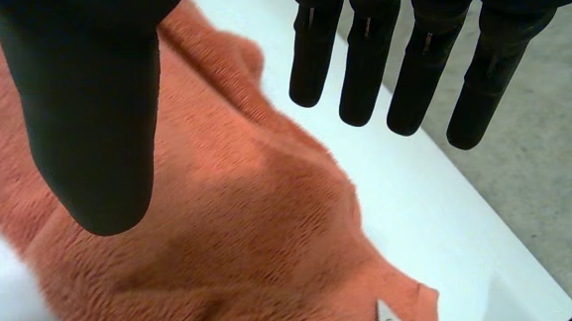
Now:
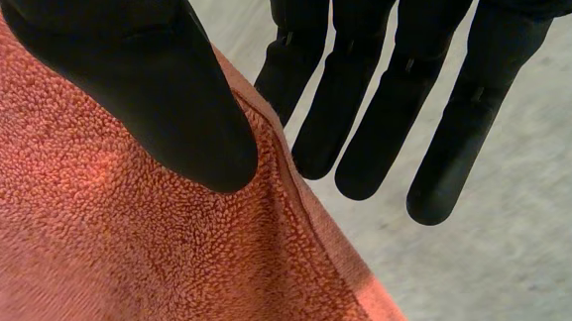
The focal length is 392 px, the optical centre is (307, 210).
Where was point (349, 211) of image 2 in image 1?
[551, 183]
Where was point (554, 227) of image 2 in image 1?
out of view
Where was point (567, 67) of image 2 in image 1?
out of view
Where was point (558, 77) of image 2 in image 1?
out of view
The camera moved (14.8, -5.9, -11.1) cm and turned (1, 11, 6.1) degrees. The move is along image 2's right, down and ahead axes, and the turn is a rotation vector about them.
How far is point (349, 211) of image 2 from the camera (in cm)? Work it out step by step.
Same point in image 1: (551, 183)
Lens distortion: small
Without the rotation = (551, 183) rotated by (-1, -11, -6.1) degrees = (453, 172)
Parallax in x = 453 − 349 = 104 px
Pixels from centre = 453 − 307 = 146 px
Depth = (focal length × move right − pixels from centre × move ahead) ÷ parallax = (392 × 14.8 − 146 × (-11.1)) ÷ 104 = (5801.6 − (-1620.6)) ÷ 104 = 7422.2 ÷ 104 = 71.4 cm
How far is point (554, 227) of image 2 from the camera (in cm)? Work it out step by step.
Same point in image 1: out of view, so can't triangulate
Depth by eye ≈ 55.7 cm
